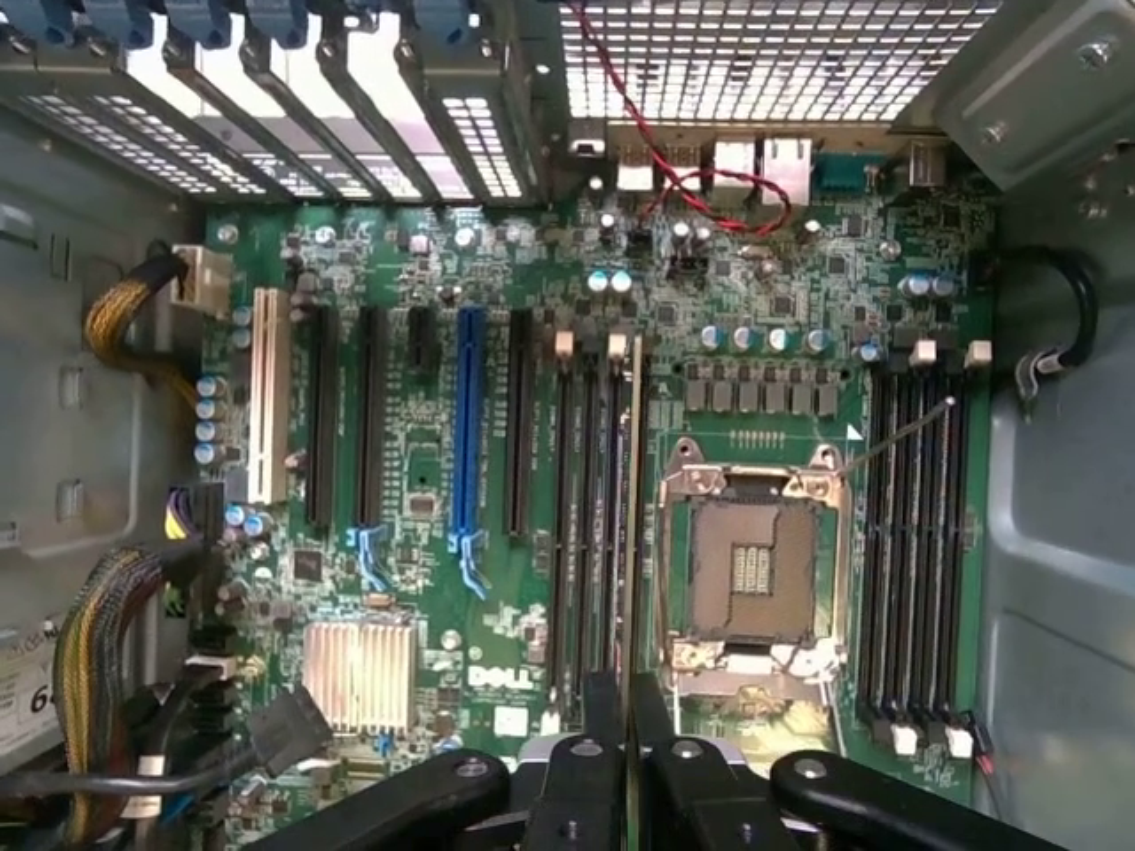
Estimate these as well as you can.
I need the width of the cpu socket seen at (x=749, y=568).
Options: 15.2 cm | 7.5 cm
7.5 cm
How wide should I open the fingers to get around the finned heatsink seen at (x=359, y=674)?
Options: 1.1 cm | 2.3 cm | 4.5 cm
4.5 cm
Straight-line distance, the motherboard seen at (x=410, y=534) to the finned heatsink seen at (x=359, y=674)?
Options: 9.0 cm | 19.9 cm | 6.0 cm | 13.4 cm
6.0 cm
